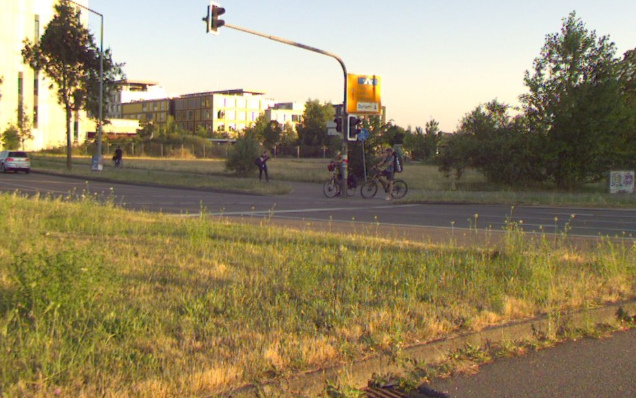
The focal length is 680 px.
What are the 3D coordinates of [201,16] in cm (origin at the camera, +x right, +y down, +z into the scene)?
(-371, -556, 2113)

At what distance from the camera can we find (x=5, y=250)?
8267 millimetres

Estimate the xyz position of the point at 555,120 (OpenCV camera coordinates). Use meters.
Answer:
(10.98, -3.54, 32.68)

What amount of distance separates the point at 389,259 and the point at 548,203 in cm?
1646

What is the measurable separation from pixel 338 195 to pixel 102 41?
21265 millimetres

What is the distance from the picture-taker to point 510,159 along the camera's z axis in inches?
1300

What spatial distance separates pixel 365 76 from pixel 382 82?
101cm

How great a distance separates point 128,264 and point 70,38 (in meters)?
38.4

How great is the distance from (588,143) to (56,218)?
83.9ft

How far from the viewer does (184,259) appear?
796 centimetres

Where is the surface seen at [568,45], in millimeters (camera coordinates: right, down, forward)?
(11311, -6709, 31667)

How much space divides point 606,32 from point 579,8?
1550 millimetres

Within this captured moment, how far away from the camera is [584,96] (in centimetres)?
3142

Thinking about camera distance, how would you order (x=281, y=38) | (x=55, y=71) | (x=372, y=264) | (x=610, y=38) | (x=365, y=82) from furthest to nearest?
(x=55, y=71)
(x=610, y=38)
(x=365, y=82)
(x=281, y=38)
(x=372, y=264)

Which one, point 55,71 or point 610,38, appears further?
point 55,71

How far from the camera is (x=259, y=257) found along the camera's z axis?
8.30m

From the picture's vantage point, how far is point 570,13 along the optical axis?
31.4 m

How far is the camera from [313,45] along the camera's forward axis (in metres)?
24.8

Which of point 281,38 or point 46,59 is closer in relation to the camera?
point 281,38

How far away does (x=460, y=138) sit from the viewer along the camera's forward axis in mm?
32961

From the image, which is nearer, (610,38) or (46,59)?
(610,38)

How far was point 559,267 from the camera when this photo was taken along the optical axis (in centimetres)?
815

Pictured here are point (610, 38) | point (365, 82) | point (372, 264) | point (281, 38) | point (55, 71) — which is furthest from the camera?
point (55, 71)
